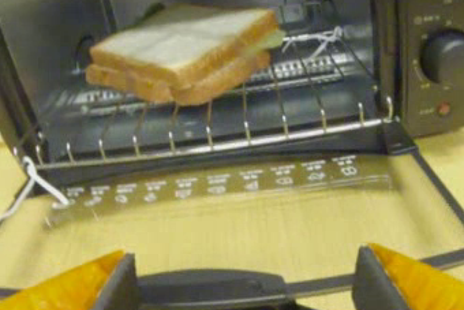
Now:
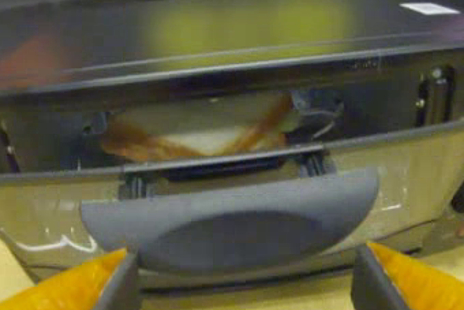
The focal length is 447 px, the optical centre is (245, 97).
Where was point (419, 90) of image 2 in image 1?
out of view
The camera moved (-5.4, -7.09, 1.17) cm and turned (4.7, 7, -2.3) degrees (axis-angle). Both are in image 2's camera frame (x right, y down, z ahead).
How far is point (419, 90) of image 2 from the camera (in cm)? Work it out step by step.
Match in image 1: out of view, so can't triangulate
Depth by eye: about 22.4 cm
